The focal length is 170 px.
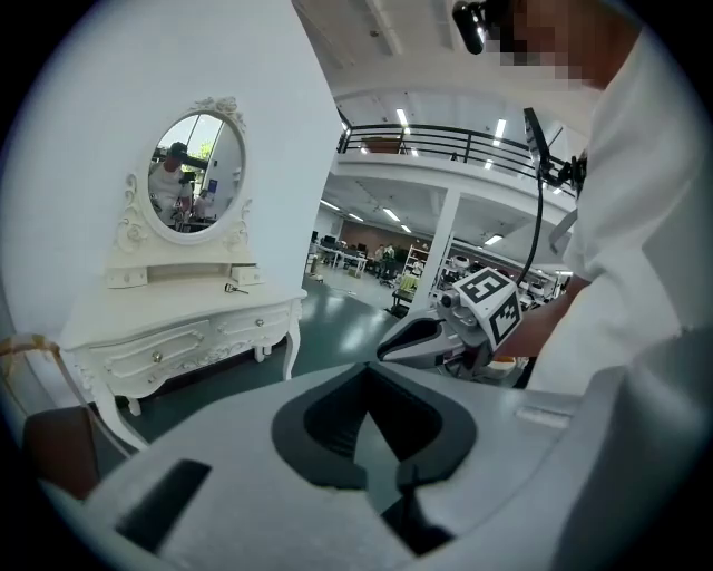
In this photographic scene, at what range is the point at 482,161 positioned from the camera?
8.528 feet

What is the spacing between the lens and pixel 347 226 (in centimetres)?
574.0

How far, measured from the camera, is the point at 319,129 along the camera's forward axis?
3.512ft

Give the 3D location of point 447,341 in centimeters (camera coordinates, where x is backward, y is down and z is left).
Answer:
(-19.4, 7.3, -11.1)

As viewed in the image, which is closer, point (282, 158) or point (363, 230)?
point (282, 158)

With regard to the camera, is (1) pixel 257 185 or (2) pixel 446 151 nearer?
(1) pixel 257 185

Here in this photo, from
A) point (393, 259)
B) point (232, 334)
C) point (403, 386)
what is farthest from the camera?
point (393, 259)

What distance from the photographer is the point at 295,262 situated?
141.7 centimetres

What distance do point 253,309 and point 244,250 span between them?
47.6 centimetres

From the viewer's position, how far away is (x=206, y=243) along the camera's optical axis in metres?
0.68

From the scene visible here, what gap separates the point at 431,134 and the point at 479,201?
1.77 meters

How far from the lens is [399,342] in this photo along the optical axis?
0.746ft

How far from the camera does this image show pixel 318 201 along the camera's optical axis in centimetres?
142.9

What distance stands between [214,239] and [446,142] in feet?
14.15

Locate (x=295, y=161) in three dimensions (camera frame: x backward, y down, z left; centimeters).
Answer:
(-102.4, -90.2, 47.0)

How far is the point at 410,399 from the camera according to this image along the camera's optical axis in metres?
0.07

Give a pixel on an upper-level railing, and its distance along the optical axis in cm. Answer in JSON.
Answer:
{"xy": [446, 146], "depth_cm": 276.5}

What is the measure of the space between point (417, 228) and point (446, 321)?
5.90m
